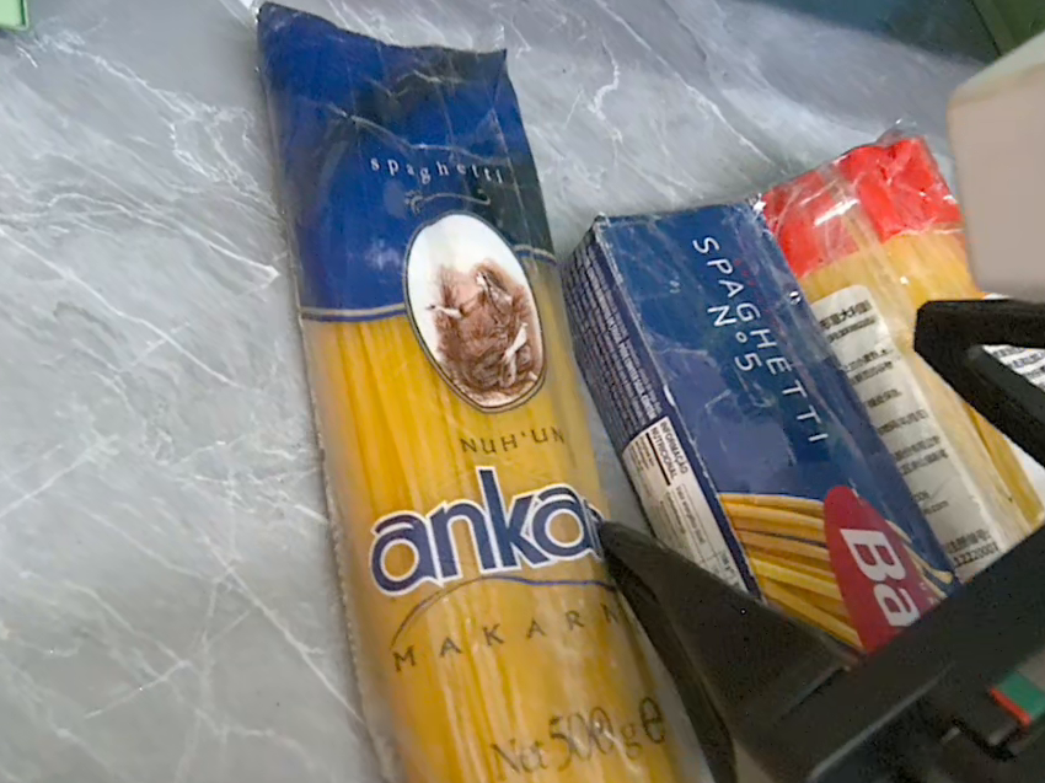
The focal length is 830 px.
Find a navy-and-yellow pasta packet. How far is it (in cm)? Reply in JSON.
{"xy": [766, 481], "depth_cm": 21.8}
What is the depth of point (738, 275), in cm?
24.8
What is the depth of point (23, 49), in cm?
23.1
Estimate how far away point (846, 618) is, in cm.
20.7
